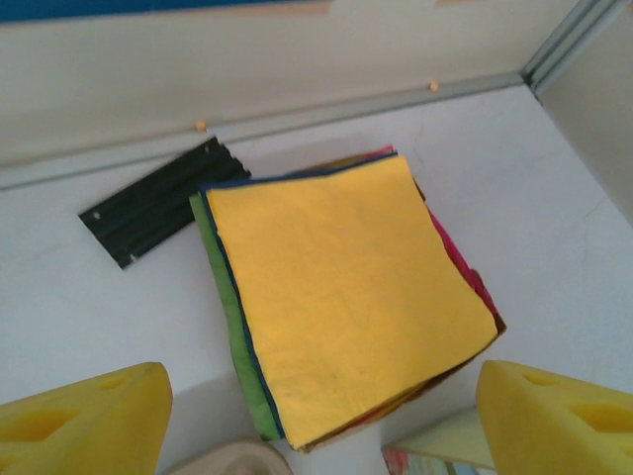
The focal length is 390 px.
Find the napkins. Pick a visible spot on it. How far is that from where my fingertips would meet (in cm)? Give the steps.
Where the fingertips would meet: pixel (323, 381), depth ≈ 9.4 cm
Napkins: pixel (346, 297), depth ≈ 32.0 cm
Ahead = object depth − fingertip depth = 32.0 − 9.4 = 22.6 cm
Right of the fingertips ≈ 2.3 cm
Down from the fingertips ≈ 1.5 cm
Distance = √(ahead² + right² + down²) = √(22.6² + 2.3² + 1.5²) = 22.8 cm
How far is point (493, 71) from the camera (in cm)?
59.8
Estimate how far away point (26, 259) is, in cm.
33.1
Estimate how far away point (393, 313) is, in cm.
32.5
